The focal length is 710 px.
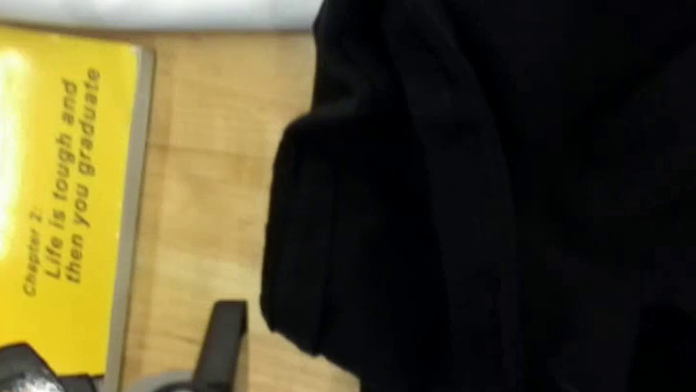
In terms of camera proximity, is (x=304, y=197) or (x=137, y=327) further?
(x=137, y=327)

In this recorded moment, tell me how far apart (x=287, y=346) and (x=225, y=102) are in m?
0.094

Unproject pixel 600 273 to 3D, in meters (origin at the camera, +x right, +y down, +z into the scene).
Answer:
(0.070, 0.022, 0.200)

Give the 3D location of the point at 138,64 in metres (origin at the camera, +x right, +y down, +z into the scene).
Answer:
(-0.075, -0.047, 0.256)

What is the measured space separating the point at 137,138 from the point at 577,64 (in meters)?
0.156

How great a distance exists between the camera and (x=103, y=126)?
0.259 m

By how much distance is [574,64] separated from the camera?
18.8 cm

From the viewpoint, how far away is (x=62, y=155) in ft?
0.863

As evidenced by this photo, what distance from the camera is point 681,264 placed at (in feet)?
0.641

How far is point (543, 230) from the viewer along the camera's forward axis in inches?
7.98

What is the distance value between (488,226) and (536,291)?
30mm

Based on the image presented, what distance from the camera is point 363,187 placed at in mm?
201

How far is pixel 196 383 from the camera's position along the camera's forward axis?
4.57 inches

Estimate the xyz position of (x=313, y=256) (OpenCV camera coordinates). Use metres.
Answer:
(-0.010, 0.018, 0.202)

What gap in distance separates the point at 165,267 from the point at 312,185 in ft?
0.316

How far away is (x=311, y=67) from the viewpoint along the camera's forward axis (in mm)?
256

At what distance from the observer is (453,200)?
18.7 cm

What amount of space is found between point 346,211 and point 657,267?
0.283 ft

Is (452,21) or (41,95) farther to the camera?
(41,95)

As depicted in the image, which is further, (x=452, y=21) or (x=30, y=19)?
(x=30, y=19)

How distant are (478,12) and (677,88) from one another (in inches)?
2.17
